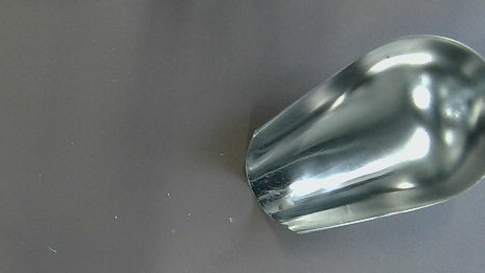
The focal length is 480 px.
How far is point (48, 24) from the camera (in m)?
0.319
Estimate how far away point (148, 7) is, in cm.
31.8
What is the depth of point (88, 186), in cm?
31.6
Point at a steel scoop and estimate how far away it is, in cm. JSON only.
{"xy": [375, 131], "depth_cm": 29.3}
